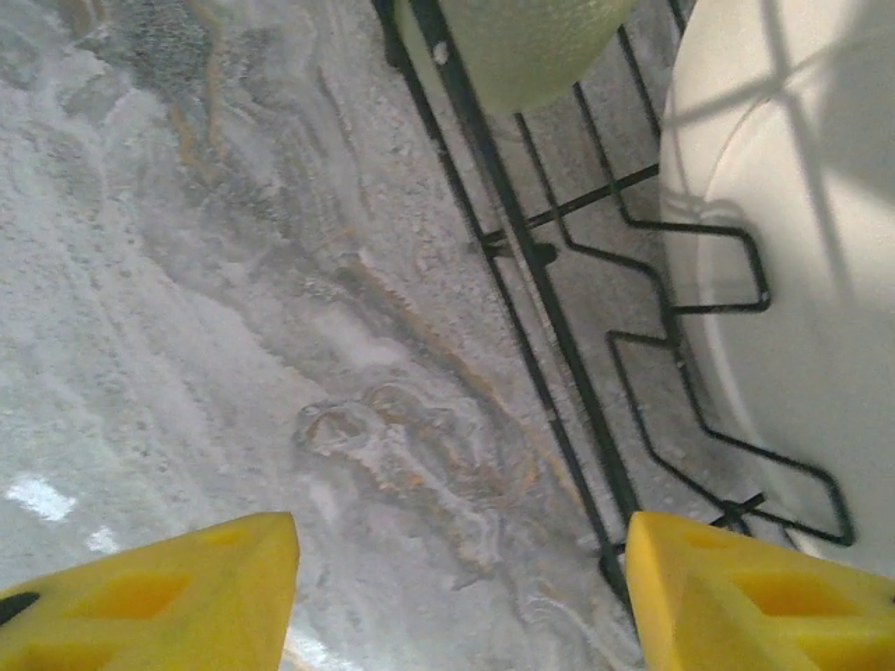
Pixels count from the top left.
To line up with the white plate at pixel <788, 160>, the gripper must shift right.
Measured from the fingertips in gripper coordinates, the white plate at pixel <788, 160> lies 0.08 metres to the right, 0.05 metres up and 0.07 metres forward.
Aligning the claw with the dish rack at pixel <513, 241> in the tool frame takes 0.01 metres to the right and 0.04 metres up.
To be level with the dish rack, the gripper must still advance 0.04 metres.
